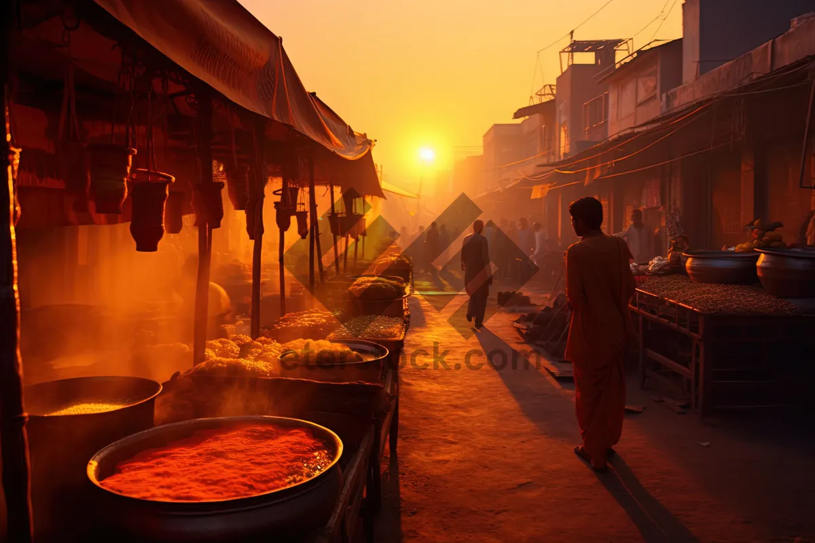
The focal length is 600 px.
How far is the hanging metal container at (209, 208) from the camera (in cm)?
384.2
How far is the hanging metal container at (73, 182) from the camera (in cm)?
241.0
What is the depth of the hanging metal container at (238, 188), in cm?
481.2
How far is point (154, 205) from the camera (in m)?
2.789
